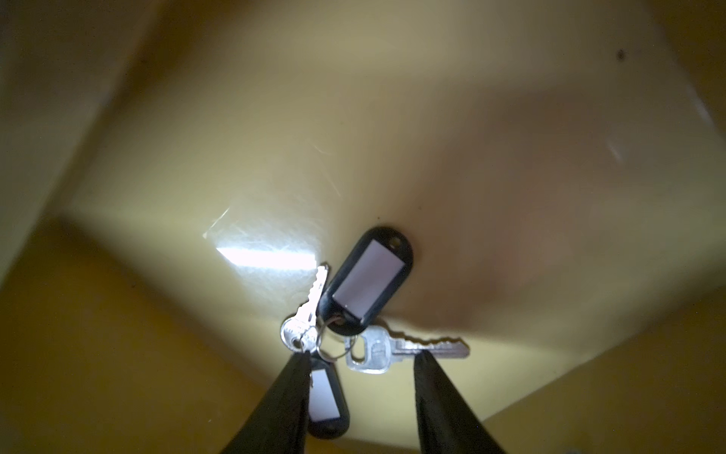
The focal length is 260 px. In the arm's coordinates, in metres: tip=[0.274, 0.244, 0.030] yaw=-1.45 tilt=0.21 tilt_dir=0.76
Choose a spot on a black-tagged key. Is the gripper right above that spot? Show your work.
Black-tagged key: at (376, 267)
Spot straight below the gripper: (365, 335)
Gap right in the image ≈ 0.005 m
Gap up in the image ≈ 0.031 m
Image right, in the arm's axes = (cos(yaw), sin(yaw)) = (cos(-1.45), sin(-1.45)) = (0.121, -0.993)
Image up, in the arm's axes = (-sin(yaw), cos(yaw)) = (0.993, 0.121)
Move = gap right × image right + gap up × image up = 0.005 × (0.121, -0.993) + 0.031 × (0.993, 0.121) = (0.031, -0.001) m
New position = tip + move = (0.274, 0.244) + (0.031, -0.001) = (0.305, 0.243) m
Distance to move = √(0.031² + (-0.001)²) = 0.031 m
Lined up (within 0.02 m)? 0.031 ≥ 0.02, so no
